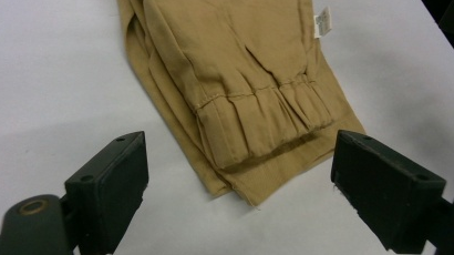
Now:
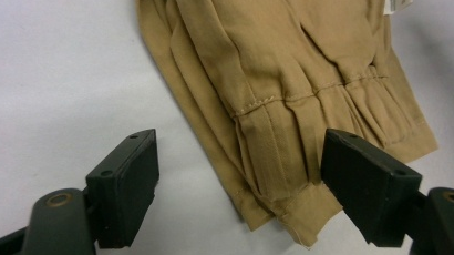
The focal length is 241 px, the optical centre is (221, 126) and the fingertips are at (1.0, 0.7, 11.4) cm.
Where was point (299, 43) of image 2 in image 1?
[243, 60]
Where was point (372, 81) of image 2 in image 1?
[302, 84]
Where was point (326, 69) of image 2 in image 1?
[263, 76]
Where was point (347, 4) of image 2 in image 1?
[281, 32]
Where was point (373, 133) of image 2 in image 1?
[300, 119]
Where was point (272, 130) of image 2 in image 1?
[218, 116]
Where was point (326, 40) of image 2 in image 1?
[265, 57]
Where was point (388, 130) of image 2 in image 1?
[311, 117]
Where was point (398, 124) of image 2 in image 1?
[319, 113]
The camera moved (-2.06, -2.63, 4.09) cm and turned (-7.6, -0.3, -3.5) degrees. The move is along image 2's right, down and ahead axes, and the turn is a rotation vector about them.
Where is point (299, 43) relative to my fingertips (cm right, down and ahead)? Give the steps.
In image 1: (243, 60)
Lens distortion: small
Without the rotation = (243, 60) rotated by (7.6, 0.3, 3.5) degrees = (251, 26)
Disparity in x = 251 − 299 = -48 px
Pixels from centre = 251 − 221 = 30 px
Depth = (focal length × move right − pixels from centre × move ahead) / disparity = (241 × (-2.06) − 30 × 4.09) / (-48) = (-496.46 − 122.7) / (-48) = -619.16 / (-48) = 12.9 cm
Right of the camera = (x − centre x) × depth / focal length = (299 − 221) × 12.9 / 241 = 4.2 cm
Down from the camera = (y − centre y) × depth / focal length = (43 − 126) × 12.9 / 241 = -4.4 cm
Offset = (right, down, depth) − fingertips = (4.2, -4.4, 12.9) − (1.0, 0.7, 11.4) = (3.2, -5.1, 1.5) cm
Between the fingers? no
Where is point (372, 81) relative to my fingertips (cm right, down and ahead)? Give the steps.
In image 1: (302, 84)
Lens distortion: small
Without the rotation = (302, 84) rotated by (7.6, 0.3, 3.5) degrees = (309, 55)
Disparity in x = 309 − 372 = -63 px
Pixels from centre = 309 − 221 = 88 px
Depth = (focal length × move right − pixels from centre × move ahead) / disparity = (241 × (-2.06) − 88 × 4.09) / (-63) = (-496.46 − 359.92) / (-63) = -856.38 / (-63) = 13.6 cm
Right of the camera = (x − centre x) × depth / focal length = (372 − 221) × 13.6 / 241 = 8.5 cm
Down from the camera = (y − centre y) × depth / focal length = (81 − 126) × 13.6 / 241 = -2.5 cm
Offset = (right, down, depth) − fingertips = (8.5, -2.5, 13.6) − (1.0, 0.7, 11.4) = (7.5, -3.2, 2.2) cm
Between the fingers? no
